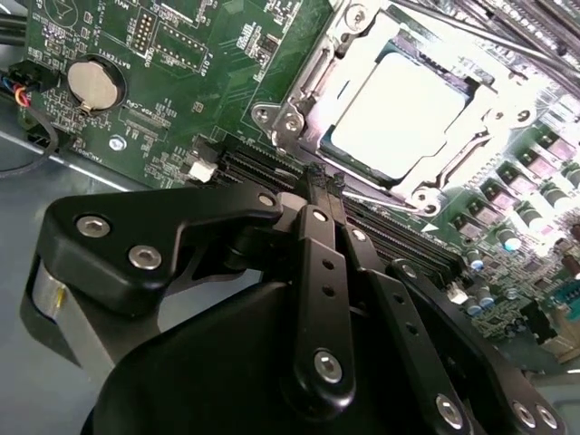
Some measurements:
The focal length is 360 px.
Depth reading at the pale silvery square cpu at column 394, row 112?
around 5.6 inches

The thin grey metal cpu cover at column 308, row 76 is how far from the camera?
around 5.5 inches

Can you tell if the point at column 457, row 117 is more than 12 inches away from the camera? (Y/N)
N

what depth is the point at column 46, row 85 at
around 5.7 inches

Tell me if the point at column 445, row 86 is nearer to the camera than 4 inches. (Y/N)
N

